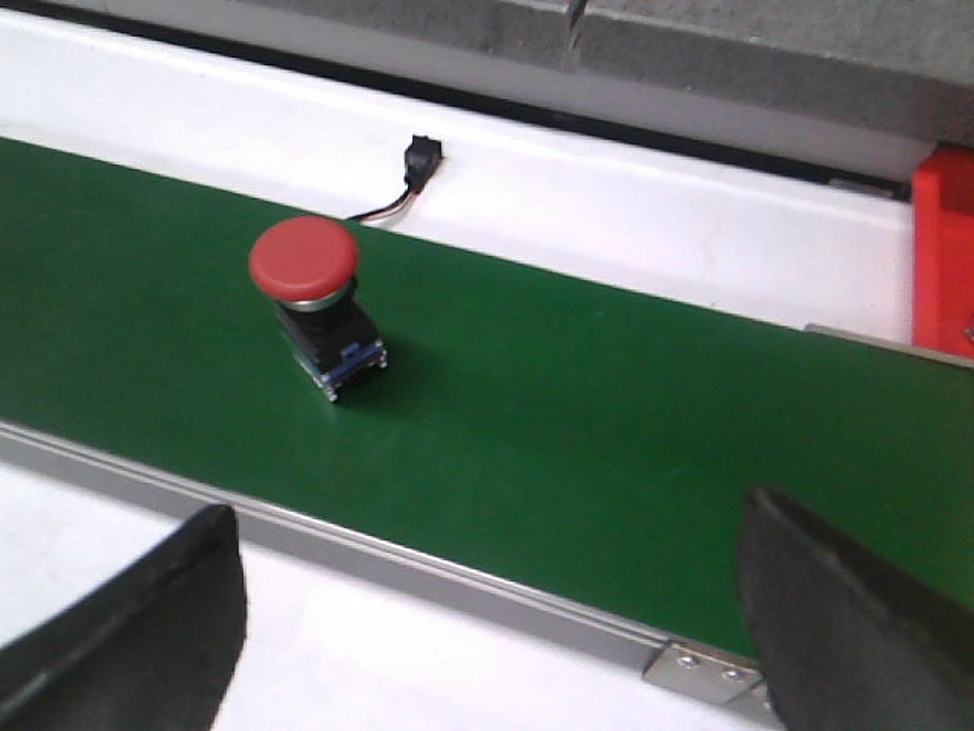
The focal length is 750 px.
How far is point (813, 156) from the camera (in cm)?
47.5
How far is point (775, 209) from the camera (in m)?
0.466
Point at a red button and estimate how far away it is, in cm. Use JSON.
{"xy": [302, 259], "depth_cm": 25.0}
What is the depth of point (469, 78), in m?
0.509
